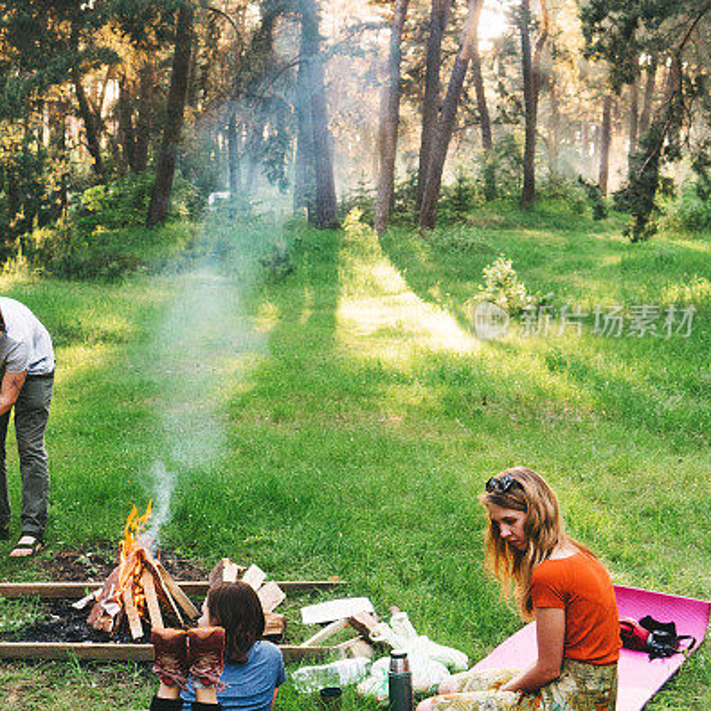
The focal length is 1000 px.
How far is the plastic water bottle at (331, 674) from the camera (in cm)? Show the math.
Edges: (289, 678), (372, 663)
Real span ~ 41.2 cm
Span in the image = sqrt((372 - 289)**2 + (678 - 663)**2) = 84 px
Depth = focal length * real span / span in the image = 1000 * 41.2 / 84 = 490.5 cm
